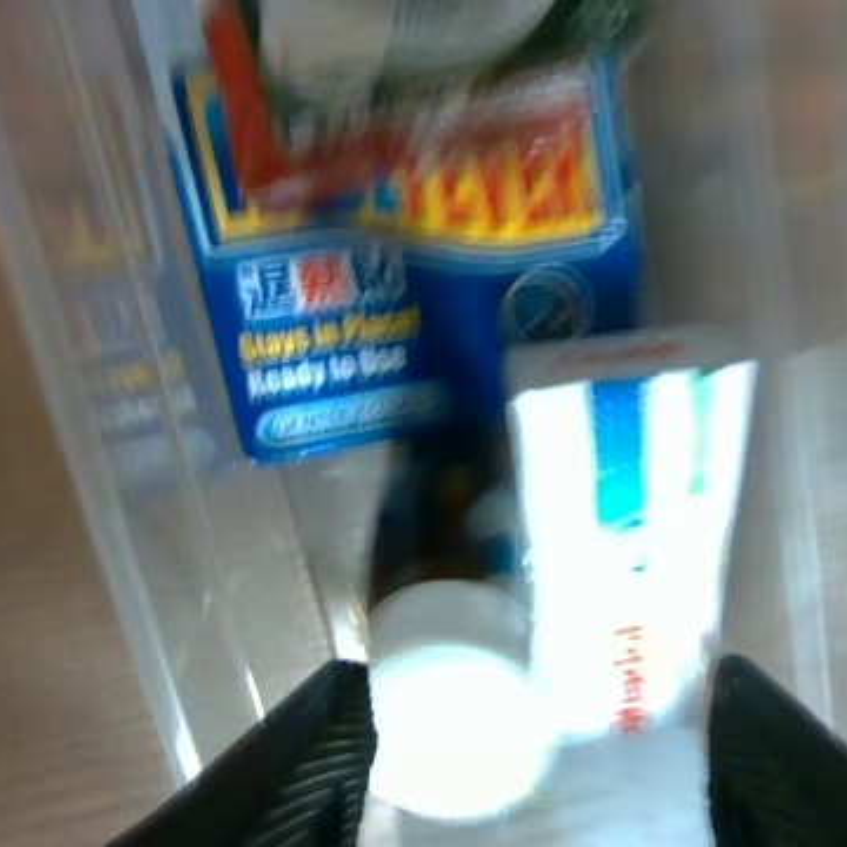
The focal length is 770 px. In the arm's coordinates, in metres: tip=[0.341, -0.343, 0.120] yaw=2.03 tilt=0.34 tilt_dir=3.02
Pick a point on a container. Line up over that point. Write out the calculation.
Container: pixel (229, 539)
Spot straight below the gripper: (497, 645)
Gap right in the picture ≈ -0.057 m
Gap up in the picture ≈ -0.020 m (measured in the arm's xy plane; from this camera angle, the point appears above the landing spot)
Picture right, in the arm's axes = (cos(yaw), sin(yaw)) = (cos(2.03), sin(2.03)) = (-0.443, 0.896)
Picture up, in the arm's axes = (-sin(yaw), cos(yaw)) = (-0.896, -0.443)
Move = gap right × picture right + gap up × picture up = -0.057 × (-0.443, 0.896) + (-0.020) × (-0.896, -0.443) = (0.043, -0.042) m
Goal = tip + move = (0.341, -0.343) + (0.043, -0.042) = (0.384, -0.385) m
Distance to move = √(0.043² + (-0.042)²) = 0.060 m
Lined up before moving (within 0.02 m)? 0.060 ≥ 0.02, so no
